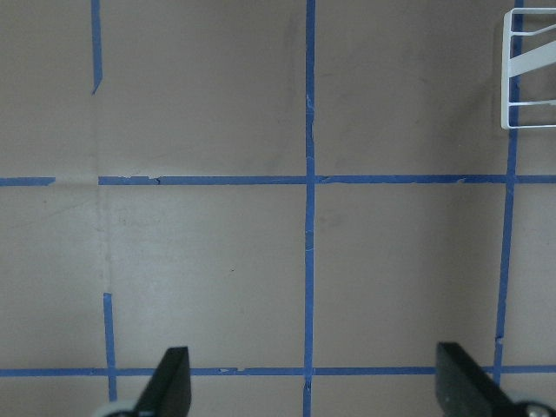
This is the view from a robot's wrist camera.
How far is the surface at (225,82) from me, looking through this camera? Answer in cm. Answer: That's 46.4 cm.
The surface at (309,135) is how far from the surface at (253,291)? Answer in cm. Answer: About 20.0 cm apart.
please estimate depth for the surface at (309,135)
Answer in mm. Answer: Estimated at 472 mm.
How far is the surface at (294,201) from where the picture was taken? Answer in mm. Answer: It's about 481 mm away.
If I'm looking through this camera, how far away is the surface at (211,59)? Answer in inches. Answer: Close to 18.2 in.
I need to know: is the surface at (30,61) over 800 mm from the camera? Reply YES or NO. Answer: NO
